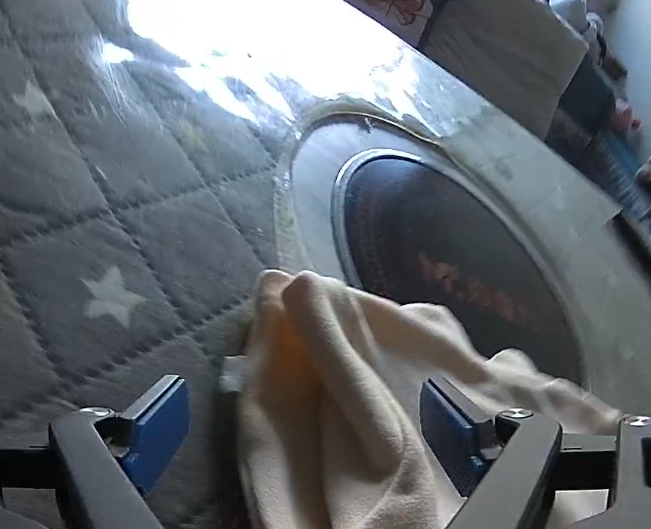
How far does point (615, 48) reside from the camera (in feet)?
7.80

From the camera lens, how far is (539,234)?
479 mm

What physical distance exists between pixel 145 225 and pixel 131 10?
164 mm

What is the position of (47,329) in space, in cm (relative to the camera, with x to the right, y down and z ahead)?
(-8.7, 2.1, 16.0)

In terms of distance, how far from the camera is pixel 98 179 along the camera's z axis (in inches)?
8.19

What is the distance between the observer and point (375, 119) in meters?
0.40

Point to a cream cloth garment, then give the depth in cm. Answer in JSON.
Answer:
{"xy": [347, 400], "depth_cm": 16.3}

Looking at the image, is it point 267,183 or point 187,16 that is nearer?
point 267,183

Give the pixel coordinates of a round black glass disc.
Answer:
(459,265)

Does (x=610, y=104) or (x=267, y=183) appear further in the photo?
(x=610, y=104)

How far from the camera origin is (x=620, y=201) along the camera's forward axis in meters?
1.87

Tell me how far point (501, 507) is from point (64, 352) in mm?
139

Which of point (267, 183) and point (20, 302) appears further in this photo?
point (267, 183)

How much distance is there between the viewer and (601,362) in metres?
0.41

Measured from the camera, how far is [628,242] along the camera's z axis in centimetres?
70.0

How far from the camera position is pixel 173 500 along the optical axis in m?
0.15

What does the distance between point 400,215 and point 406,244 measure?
2.5 centimetres

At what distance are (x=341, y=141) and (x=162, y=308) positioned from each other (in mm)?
194

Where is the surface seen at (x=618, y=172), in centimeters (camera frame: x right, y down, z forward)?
(113.0, -34.6, 193.6)
